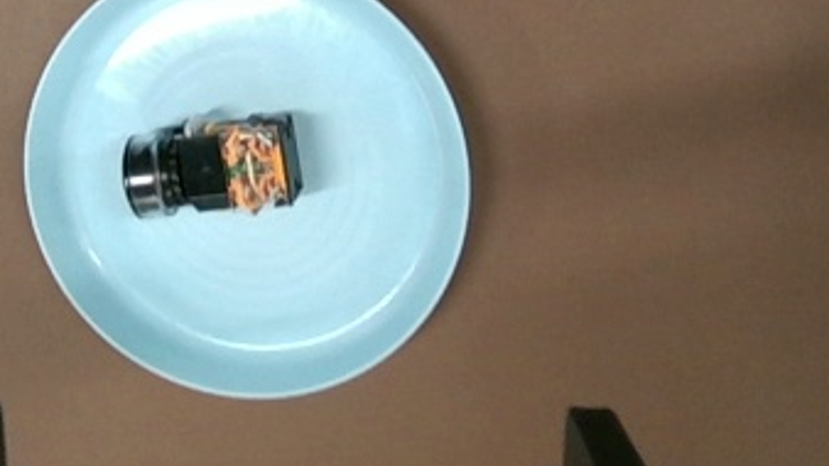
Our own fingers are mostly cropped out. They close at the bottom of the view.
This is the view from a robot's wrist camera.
- How far is the blue plate at [278, 302] in front of your fingers, counting only the gripper's forward direction?
- Roughly 23.9 centimetres.
- is the blue plate at [278, 302] on the gripper's right side
- No.
